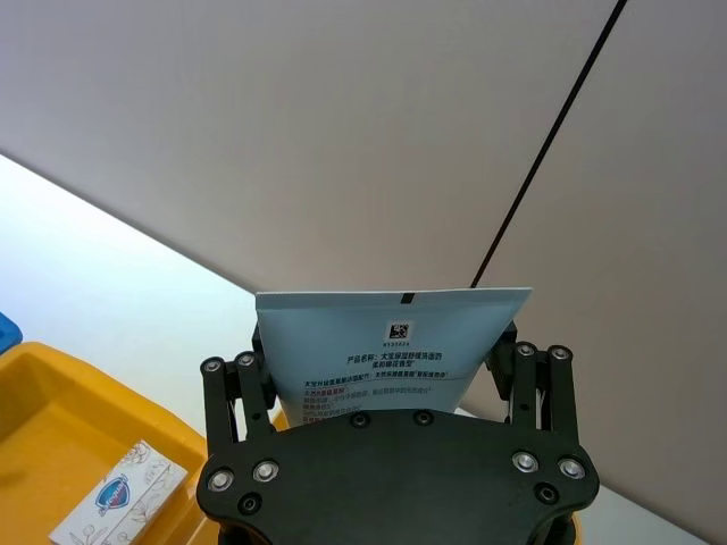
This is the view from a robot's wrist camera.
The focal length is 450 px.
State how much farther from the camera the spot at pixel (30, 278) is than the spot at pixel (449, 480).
Approx. 34.6 centimetres
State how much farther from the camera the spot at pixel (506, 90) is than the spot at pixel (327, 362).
Approx. 11.2 centimetres
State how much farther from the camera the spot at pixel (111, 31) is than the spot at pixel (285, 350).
Approx. 23.6 centimetres
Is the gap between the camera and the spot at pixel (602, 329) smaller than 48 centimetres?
Yes
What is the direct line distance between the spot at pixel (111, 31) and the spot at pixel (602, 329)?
Approx. 47.1 centimetres
